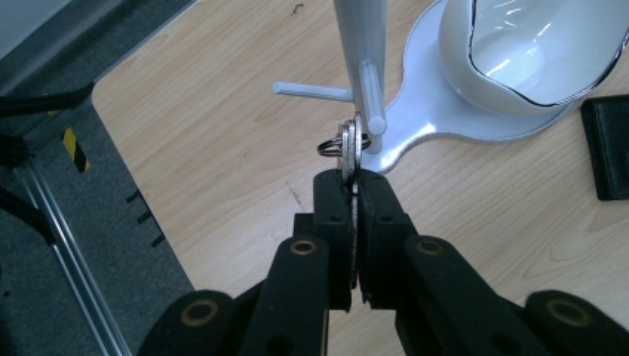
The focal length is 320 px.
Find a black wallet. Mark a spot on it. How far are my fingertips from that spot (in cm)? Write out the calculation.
Where the fingertips would meet: pixel (342, 199), depth ≈ 11.4 cm
Black wallet: pixel (604, 110), depth ≈ 28.8 cm
Forward = object depth − fingertip depth = 28.8 − 11.4 = 17.4 cm
Right of the fingertips ≈ 25.2 cm
Down from the fingertips ≈ -6.9 cm
Distance = √(forward² + right² + down²) = √(17.4² + 25.2² + (-6.9)²) = 31.4 cm
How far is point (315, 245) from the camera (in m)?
0.074
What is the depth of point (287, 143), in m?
0.355
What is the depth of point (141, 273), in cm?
104.9
